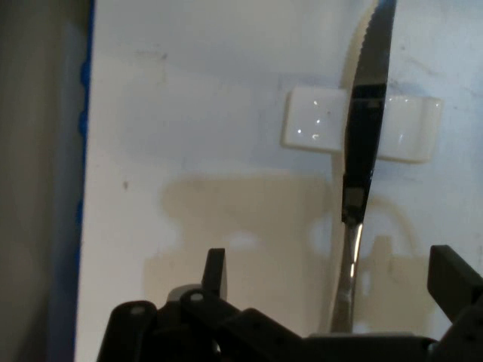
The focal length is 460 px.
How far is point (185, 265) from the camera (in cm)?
27.3
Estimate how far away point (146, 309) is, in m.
0.122
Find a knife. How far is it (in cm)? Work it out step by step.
Position in the image: (367, 98)
Edges: (345, 163), (372, 167)
Span in the image = sqrt((372 - 345)**2 + (167 - 163)**2) = 27 px
Real span ~ 1.3 cm
Depth = focal length * real span / span in the image = 460 * 1.3 / 27 = 22.1 cm
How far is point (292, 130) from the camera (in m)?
0.239
